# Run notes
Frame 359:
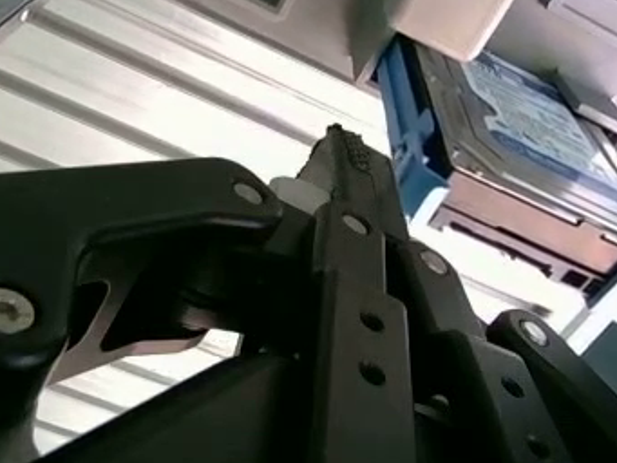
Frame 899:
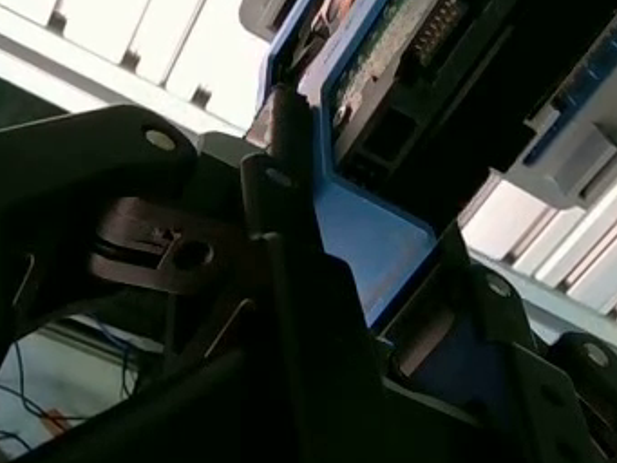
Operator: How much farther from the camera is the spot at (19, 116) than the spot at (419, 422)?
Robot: 114.5 cm
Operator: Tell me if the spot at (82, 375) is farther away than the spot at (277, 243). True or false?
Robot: True
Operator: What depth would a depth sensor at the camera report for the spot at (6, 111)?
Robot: 123.0 cm
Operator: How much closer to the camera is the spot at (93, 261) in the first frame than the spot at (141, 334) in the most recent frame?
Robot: 114.7 cm
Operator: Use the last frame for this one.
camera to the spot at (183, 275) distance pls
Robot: 10.8 cm
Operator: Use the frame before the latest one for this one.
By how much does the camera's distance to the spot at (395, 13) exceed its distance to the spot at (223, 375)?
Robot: 11.2 cm
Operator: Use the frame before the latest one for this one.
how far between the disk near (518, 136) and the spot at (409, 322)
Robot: 15.9 cm
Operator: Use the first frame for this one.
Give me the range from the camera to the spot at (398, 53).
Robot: 29.4 cm
